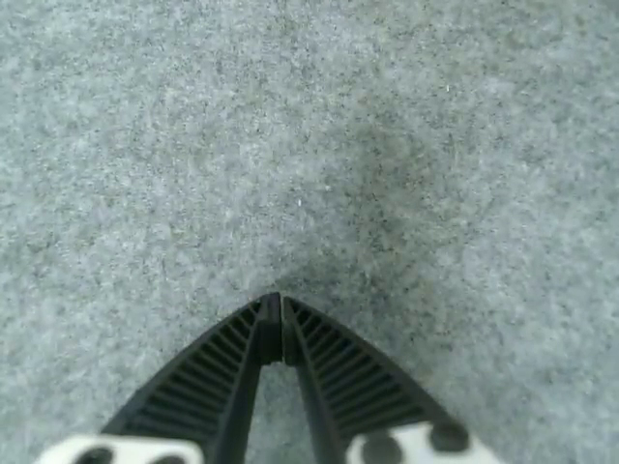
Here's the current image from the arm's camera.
For point (129, 374) and point (243, 161), which is farther from the camera?
point (243, 161)
In this image, which is closer: point (27, 295) or point (591, 14)?
point (27, 295)
What's the camera's distance to the grey counter at pixel (435, 146)? (in cm)
17.9
